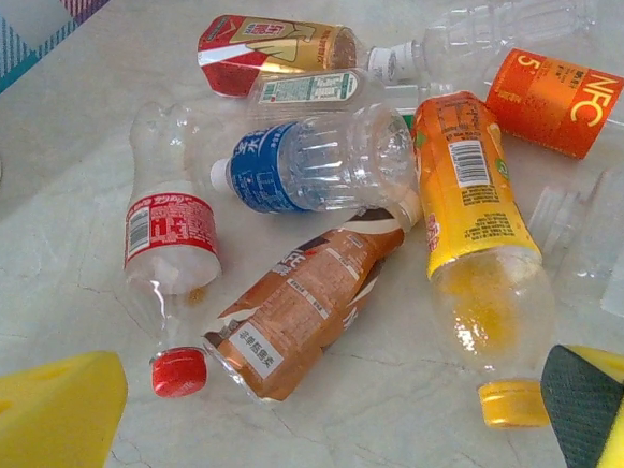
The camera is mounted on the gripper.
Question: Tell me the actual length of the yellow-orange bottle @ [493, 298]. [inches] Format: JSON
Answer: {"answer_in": 7.9}

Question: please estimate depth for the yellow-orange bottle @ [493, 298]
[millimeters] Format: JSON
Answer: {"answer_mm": 215}

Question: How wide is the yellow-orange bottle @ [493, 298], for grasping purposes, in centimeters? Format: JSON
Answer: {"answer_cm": 6.1}

